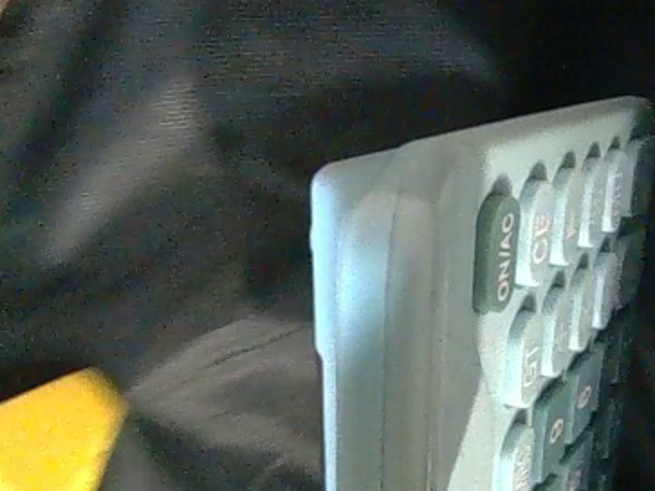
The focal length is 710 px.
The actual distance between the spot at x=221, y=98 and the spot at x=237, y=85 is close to 0.005 metres.
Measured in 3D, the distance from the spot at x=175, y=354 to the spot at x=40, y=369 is 0.037 metres.
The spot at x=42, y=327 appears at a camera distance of 0.192 metres.
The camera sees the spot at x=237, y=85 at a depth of 0.184 metres.
